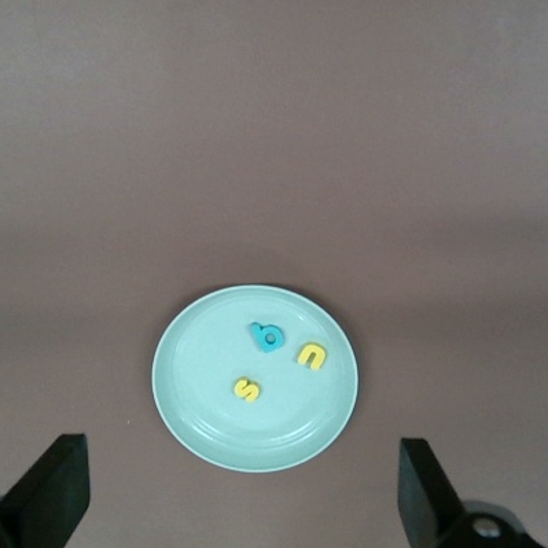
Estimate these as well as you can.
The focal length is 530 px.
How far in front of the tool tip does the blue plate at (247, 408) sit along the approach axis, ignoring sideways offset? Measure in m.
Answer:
0.364 meters
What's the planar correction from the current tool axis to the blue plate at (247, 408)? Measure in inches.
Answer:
0.9 inches to the left, 5.4 inches down
